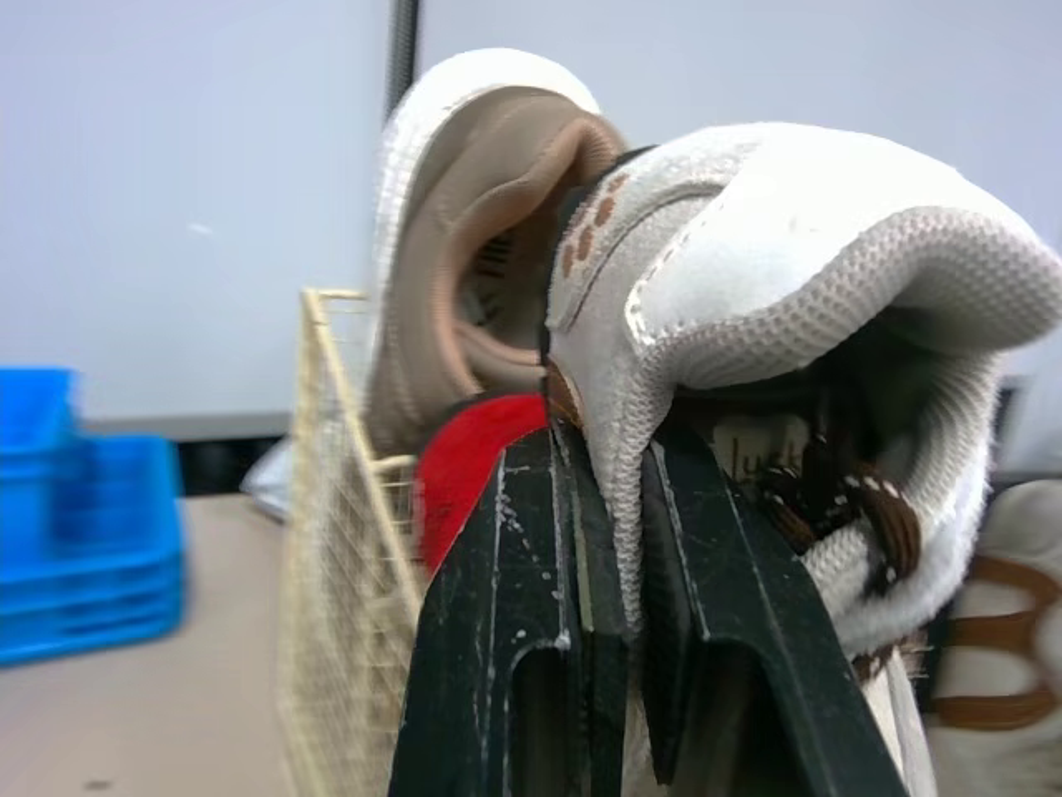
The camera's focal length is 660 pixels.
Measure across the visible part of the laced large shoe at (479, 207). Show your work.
Actual size ≈ 14.2 cm
Opposite edges: (392, 451), (534, 56)
Apparent size = √((534 − 392)² + (451 − 56)²) = 420 px
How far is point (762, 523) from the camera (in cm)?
6.4
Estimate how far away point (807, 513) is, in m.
0.082
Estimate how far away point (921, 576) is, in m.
0.071
